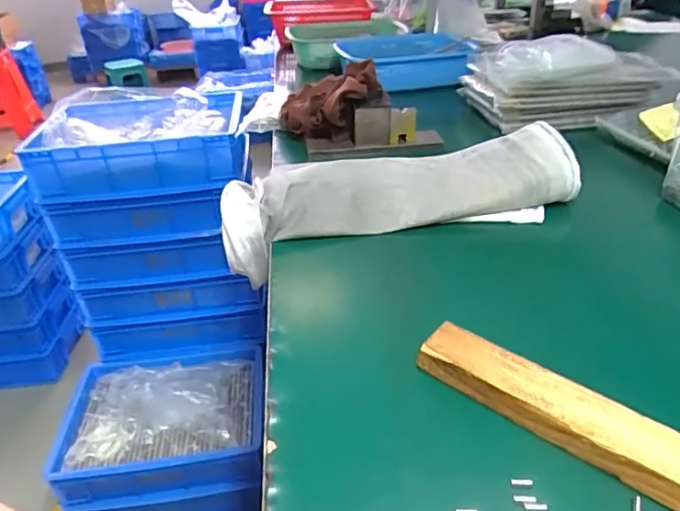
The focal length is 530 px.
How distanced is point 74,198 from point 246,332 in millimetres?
454

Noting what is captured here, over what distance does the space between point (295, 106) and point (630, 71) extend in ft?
1.746

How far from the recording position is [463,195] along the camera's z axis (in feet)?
2.015

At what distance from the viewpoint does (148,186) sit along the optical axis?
3.252 feet

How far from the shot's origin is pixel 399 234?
23.45 inches

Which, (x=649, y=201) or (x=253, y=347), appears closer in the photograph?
(x=649, y=201)

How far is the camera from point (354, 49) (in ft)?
3.731

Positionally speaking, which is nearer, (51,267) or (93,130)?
(93,130)

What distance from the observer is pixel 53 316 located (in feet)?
4.888

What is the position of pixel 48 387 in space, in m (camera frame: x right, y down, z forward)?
(-0.801, 0.362, 1.461)

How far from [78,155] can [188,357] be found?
1.637ft

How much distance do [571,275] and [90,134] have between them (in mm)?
917

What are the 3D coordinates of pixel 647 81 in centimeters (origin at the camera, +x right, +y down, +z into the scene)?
(46.3, -26.2, 79.2)

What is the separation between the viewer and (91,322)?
1.157m

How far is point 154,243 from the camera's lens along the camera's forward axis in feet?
3.479

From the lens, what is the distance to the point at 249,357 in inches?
47.60

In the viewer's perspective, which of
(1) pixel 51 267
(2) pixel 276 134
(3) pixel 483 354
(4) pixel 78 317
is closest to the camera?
(3) pixel 483 354

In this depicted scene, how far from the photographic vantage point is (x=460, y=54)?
38.64 inches

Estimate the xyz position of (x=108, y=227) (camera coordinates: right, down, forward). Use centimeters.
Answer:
(-44.9, -5.4, 103.2)

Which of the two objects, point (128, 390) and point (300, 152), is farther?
point (128, 390)

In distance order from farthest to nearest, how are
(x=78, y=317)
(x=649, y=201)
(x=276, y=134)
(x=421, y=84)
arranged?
(x=78, y=317) > (x=421, y=84) > (x=276, y=134) > (x=649, y=201)

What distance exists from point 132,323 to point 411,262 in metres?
0.776

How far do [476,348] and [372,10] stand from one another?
1.162 meters
